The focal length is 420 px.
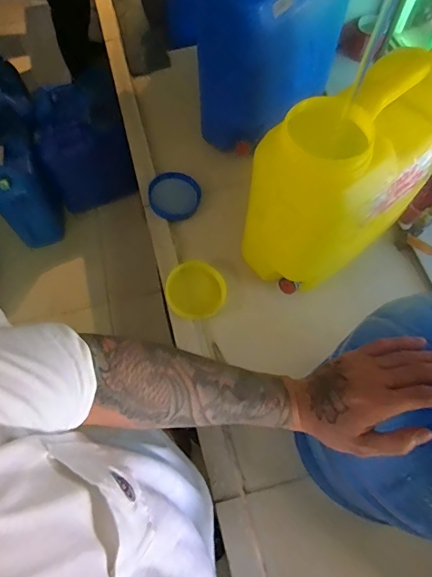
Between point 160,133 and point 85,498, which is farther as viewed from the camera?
point 160,133

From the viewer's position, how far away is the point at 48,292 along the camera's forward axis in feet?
5.388

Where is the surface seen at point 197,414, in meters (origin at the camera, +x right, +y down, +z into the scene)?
(-0.019, 0.118, 0.417)

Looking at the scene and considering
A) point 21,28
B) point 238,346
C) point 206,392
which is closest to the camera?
point 206,392

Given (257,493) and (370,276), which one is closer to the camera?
(257,493)

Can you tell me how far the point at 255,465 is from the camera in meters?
0.777

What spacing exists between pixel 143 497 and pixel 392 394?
239mm

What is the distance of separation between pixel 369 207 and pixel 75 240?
51.89 inches

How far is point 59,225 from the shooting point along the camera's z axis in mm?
1623

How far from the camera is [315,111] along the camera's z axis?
0.537 metres

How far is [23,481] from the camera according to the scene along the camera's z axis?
220mm

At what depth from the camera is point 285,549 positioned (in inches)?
28.71

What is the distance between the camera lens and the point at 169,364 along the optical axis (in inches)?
15.96

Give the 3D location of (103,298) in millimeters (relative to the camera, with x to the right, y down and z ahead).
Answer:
(-451, 36, 1666)

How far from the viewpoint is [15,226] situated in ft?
4.945

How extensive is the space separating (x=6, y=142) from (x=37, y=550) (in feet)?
4.559

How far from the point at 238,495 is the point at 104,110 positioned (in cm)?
115.0

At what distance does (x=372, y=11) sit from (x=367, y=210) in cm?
80.1

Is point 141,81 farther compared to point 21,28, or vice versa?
point 21,28

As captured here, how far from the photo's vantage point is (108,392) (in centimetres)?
36.8

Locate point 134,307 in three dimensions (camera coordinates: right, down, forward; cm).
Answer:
(-32.2, 7.0, 165.1)

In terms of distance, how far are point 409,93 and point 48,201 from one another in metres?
1.290

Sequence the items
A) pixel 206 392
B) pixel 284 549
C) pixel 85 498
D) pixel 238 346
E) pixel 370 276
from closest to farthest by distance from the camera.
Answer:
pixel 85 498 < pixel 206 392 < pixel 284 549 < pixel 370 276 < pixel 238 346
